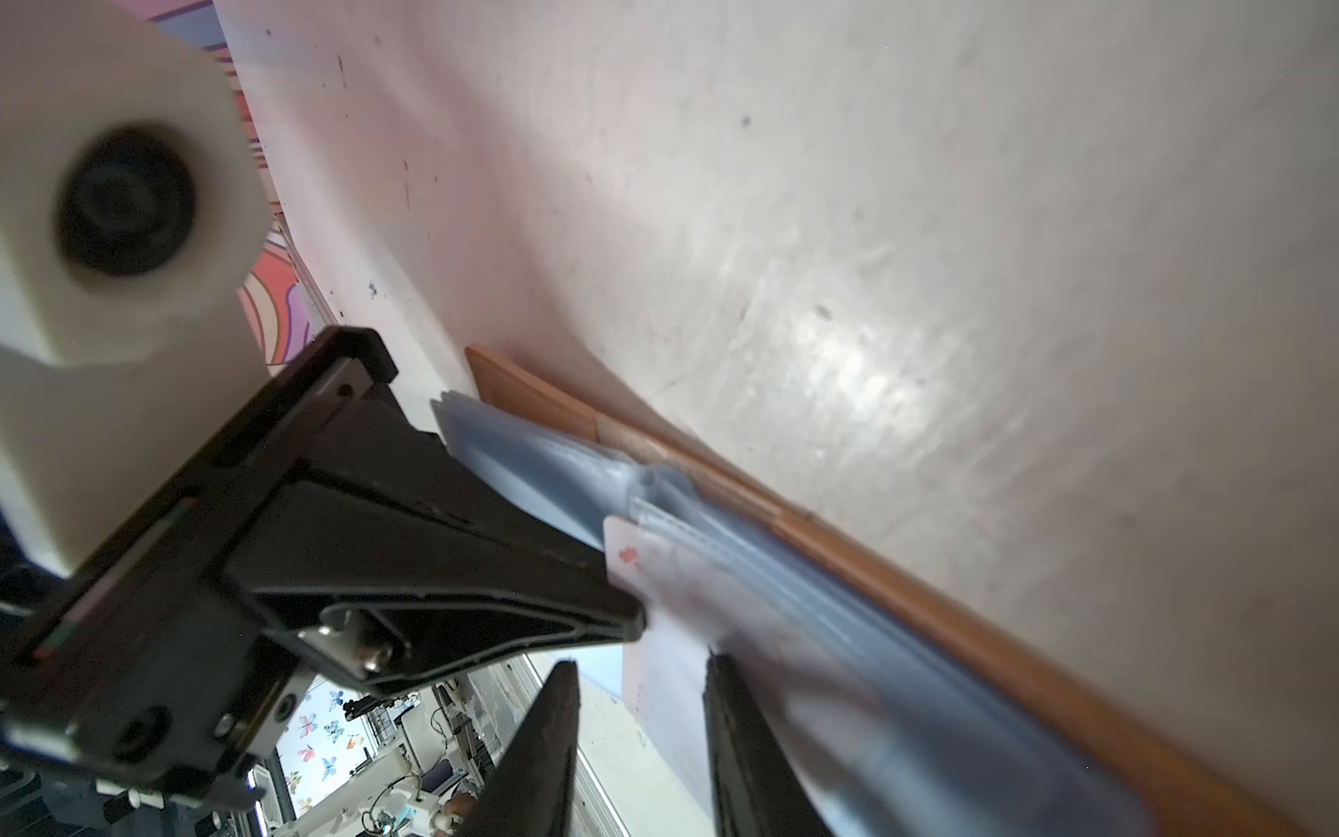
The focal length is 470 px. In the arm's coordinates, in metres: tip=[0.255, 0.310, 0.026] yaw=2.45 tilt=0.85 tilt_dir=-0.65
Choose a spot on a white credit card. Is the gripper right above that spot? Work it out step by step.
White credit card: at (639, 573)
Where the gripper would land: (689, 651)
Offset right in the picture ~ -0.014 m
Offset up in the picture ~ 0.013 m
Picture right, in the arm's axes = (cos(yaw), sin(yaw)) = (cos(2.45), sin(2.45)) = (-0.770, 0.638)
Picture up, in the arm's axes = (-sin(yaw), cos(yaw)) = (-0.638, -0.770)
Move = offset right * picture right + offset up * picture up = -0.014 * (-0.770, 0.638) + 0.013 * (-0.638, -0.770) = (0.002, -0.019) m
Target = tip + move = (0.255, 0.310) + (0.002, -0.019) = (0.257, 0.291) m
Distance to move = sqrt(0.002**2 + (-0.019)**2) = 0.019 m
Lined up (within 0.02 m)? 0.019 < 0.02, so yes
